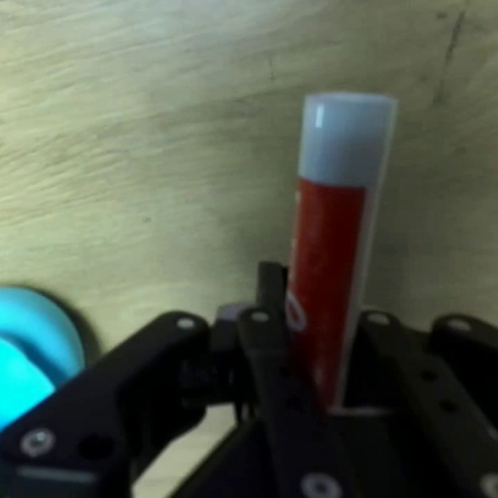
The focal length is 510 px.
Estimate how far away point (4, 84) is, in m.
0.267
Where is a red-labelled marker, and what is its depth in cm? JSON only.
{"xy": [348, 118], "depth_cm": 10.4}
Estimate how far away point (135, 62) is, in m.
0.256
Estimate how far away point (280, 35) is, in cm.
24.4
